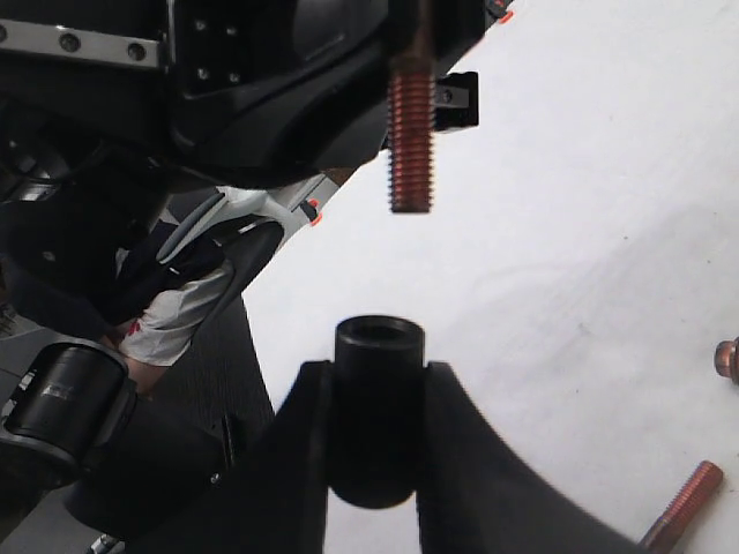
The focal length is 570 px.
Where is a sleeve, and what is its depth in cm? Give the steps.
Pixel: (379, 404)
Opposite edges: (373, 508), (378, 316)
Size in pixels = √((378 - 373)² + (508 - 316)²) = 192 px
Physical size ≈ 3.9 cm
Depth = focal length · physical size / size in pixels = 570 · 3.9 / 192 = 11.6 cm
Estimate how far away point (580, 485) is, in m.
0.257
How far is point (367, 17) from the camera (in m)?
0.107
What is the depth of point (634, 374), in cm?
27.3
